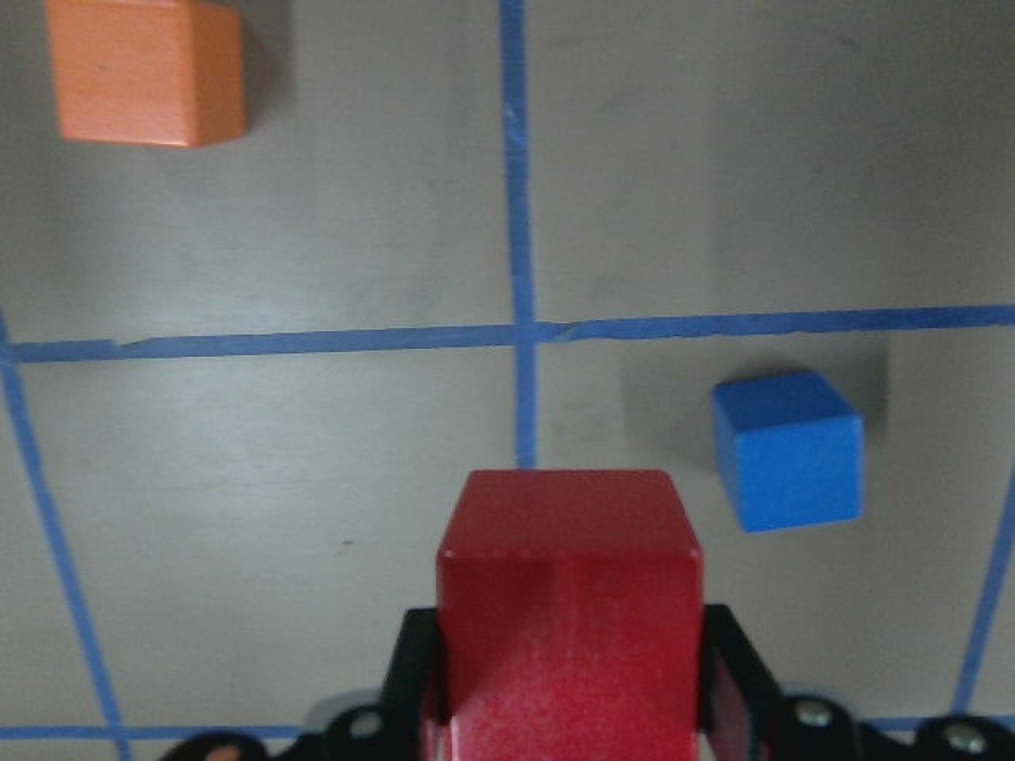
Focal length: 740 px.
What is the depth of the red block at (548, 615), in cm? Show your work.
Real span ≈ 4.9 cm
Edges: (440, 615), (701, 615)
Apparent span = 701 - 440 = 261 px
Distance = focal length × real span / apparent span = 740 × 4.9 / 261 = 13.9 cm
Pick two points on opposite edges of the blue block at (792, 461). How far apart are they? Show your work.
Real span ≈ 6.5 cm
Edges: (781, 376), (801, 526)
Apparent span = √((801 - 781)² + (526 - 376)²) = 151 px
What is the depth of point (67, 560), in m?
0.380
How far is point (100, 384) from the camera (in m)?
0.342
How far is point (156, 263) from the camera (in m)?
0.320
